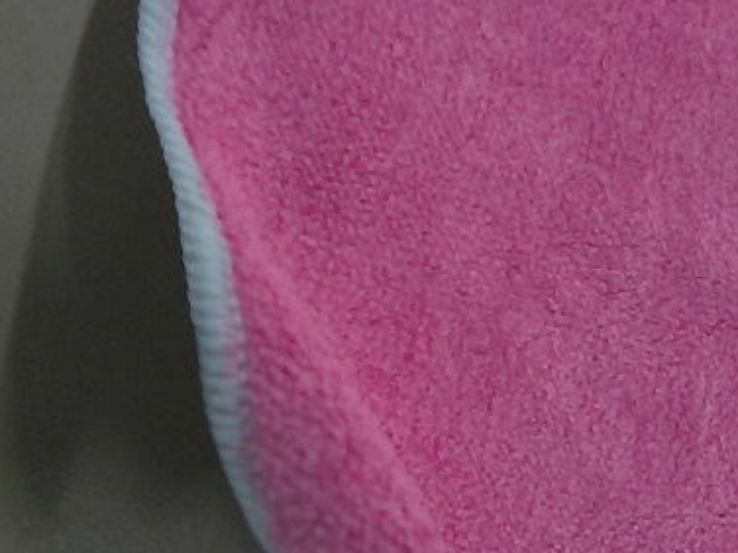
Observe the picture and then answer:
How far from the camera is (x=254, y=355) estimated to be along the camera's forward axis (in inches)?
5.77

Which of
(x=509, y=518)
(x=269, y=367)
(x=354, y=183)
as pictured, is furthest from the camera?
(x=509, y=518)

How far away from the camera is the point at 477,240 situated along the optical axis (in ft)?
0.593

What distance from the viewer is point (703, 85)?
203mm

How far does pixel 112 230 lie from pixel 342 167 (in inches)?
1.65

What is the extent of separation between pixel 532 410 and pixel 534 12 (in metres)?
0.082

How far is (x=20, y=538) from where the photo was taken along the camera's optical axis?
151 mm

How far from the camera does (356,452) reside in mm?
148

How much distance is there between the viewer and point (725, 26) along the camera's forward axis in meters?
0.204

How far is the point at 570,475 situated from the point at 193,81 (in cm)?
11.3

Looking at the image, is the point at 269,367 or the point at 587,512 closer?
the point at 269,367

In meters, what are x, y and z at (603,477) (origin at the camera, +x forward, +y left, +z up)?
(0.200, -0.052, -0.044)

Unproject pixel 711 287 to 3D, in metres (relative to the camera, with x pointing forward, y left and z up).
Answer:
(0.209, -0.080, -0.003)

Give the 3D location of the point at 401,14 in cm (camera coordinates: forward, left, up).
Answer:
(16.9, -0.6, 4.9)

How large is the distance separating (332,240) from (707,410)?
0.344ft

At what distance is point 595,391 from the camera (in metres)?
0.196

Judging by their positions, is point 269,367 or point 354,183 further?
point 354,183

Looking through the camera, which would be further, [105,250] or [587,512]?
[587,512]

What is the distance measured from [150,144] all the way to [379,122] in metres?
0.042

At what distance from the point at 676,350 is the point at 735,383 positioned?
22 mm

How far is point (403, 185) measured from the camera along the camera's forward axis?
0.566 ft

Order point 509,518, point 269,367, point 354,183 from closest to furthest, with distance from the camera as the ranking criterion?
1. point 269,367
2. point 354,183
3. point 509,518

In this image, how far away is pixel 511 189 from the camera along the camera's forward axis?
0.602ft
